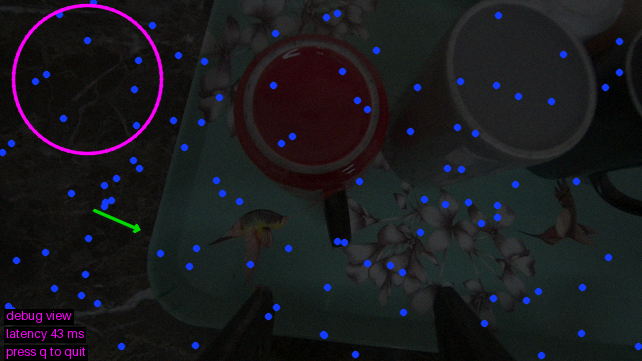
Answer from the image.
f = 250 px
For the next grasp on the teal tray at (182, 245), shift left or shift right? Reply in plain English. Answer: The answer is left.
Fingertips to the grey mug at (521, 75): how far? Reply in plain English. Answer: Distance is 0.119m.
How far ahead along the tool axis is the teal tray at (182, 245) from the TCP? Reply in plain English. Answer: Close to 0.084m.
